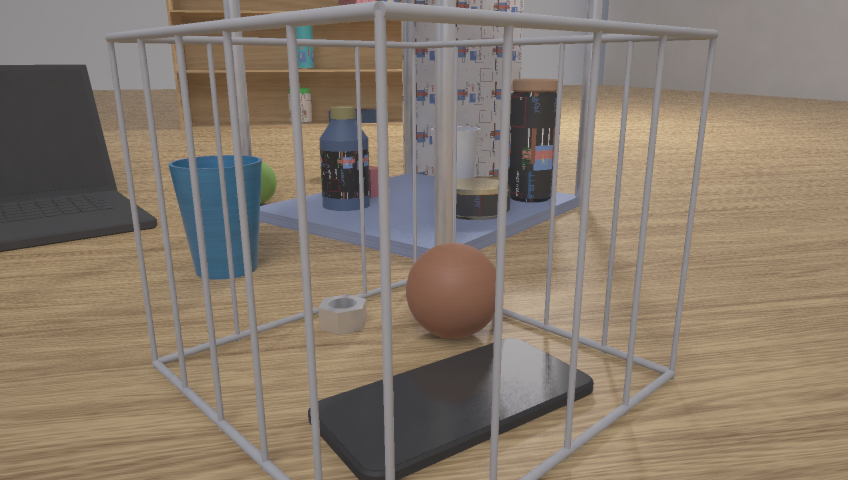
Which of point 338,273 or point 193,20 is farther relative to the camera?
point 193,20

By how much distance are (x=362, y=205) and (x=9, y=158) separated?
0.617 metres

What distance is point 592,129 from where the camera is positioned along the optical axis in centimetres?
25.0

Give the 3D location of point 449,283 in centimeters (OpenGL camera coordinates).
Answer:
(1.7, -2.8, -39.0)

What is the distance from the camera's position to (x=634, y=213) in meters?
0.777

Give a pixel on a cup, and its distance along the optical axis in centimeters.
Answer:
(215, 211), 51.8 centimeters

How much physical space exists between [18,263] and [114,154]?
79.6 centimetres

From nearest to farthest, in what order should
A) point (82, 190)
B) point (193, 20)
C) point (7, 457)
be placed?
1. point (7, 457)
2. point (82, 190)
3. point (193, 20)

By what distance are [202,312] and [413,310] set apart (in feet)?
0.582

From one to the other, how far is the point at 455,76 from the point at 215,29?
24.3 cm

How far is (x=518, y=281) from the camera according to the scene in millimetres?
535

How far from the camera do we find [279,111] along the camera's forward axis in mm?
1995

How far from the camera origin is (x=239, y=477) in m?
0.282

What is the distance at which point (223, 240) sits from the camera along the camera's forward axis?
0.529m

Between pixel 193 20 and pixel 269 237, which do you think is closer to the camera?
pixel 269 237

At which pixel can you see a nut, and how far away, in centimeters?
(342, 317), 42.8 centimeters

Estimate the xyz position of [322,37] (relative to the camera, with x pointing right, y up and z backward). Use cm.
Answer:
(-33.0, 65.9, -195.7)

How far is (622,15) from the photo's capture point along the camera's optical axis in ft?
16.772

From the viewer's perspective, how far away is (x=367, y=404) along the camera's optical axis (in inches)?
12.88
